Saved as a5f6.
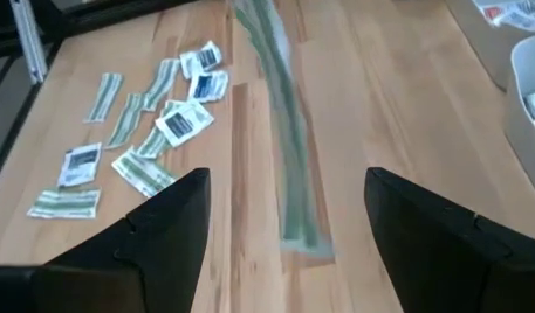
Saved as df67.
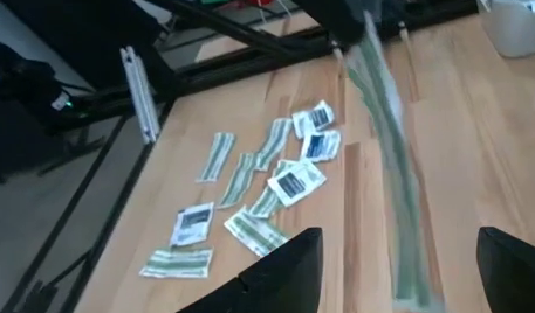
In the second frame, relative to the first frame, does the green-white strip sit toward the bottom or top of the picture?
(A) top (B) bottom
B
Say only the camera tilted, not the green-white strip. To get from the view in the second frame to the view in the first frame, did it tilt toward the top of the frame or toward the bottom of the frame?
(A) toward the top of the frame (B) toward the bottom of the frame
B
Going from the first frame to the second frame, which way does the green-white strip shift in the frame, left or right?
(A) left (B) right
B
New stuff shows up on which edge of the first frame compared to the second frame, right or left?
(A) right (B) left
A
